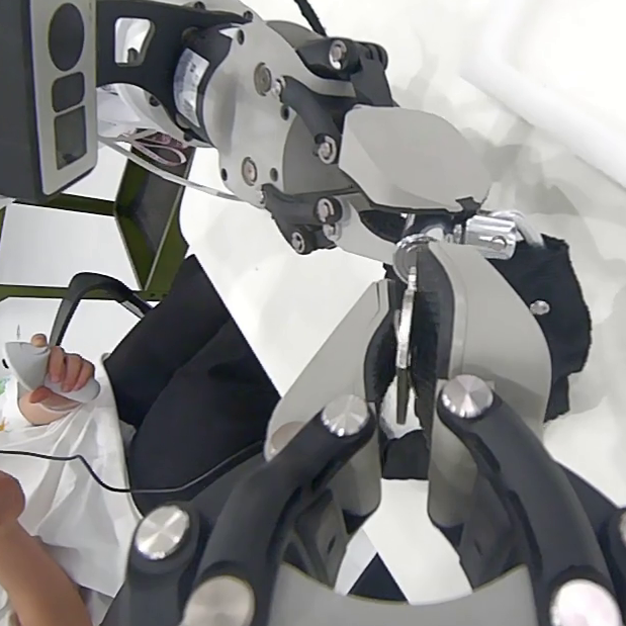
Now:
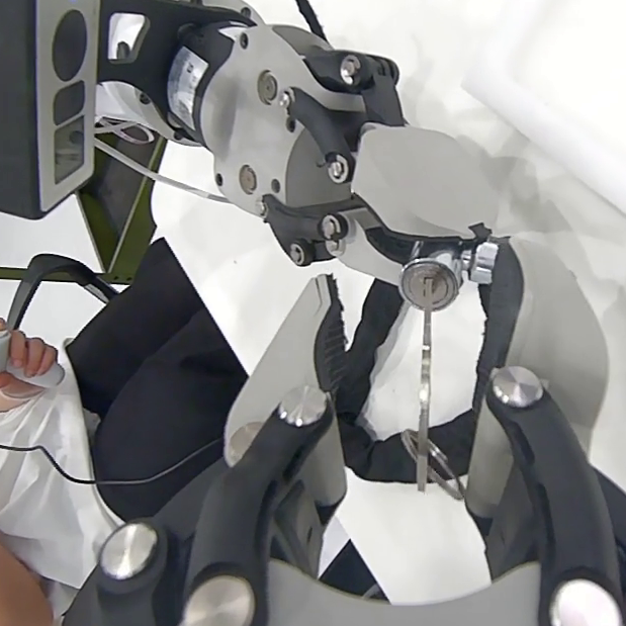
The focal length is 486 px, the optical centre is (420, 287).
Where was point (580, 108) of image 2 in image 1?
[577, 86]
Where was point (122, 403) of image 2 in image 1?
[156, 413]
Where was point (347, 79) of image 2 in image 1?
[335, 64]
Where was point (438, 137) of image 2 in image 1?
[426, 115]
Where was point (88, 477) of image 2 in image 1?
[124, 486]
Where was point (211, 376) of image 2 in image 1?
[238, 384]
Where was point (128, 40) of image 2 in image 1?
[136, 46]
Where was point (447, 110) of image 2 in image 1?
[451, 103]
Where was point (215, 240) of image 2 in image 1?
[238, 249]
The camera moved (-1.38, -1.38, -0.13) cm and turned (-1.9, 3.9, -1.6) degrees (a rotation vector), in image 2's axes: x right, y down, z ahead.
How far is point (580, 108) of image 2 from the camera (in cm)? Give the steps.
In image 1: (577, 86)
Lens distortion: small
Without the rotation = (577, 86) rotated by (1.9, -3.9, 1.6) degrees = (549, 75)
Shift in y = 75 − 108 = -33 px
Pixels from centre = 75 − 287 = -212 px
Depth = (focal length × move down − pixels from centre × move ahead) ÷ shift = (486 × (-1.38) − (-212) × (-0.13)) ÷ (-33) = (-670.68 − 27.56) ÷ (-33) = -698.24 ÷ (-33) = 21.2 cm
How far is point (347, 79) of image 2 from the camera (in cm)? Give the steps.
In image 1: (335, 64)
Lens distortion: small
Without the rotation = (335, 64) rotated by (1.9, -3.9, 1.6) degrees = (305, 38)
Shift in x = 305 − 347 = -42 px
Pixels from centre = 305 − 420 = -115 px
Depth = (focal length × move right − pixels from centre × move ahead) ÷ shift = (486 × (-1.38) − (-115) × (-0.13)) ÷ (-42) = (-670.68 − 14.95) ÷ (-42) = -685.63 ÷ (-42) = 16.3 cm
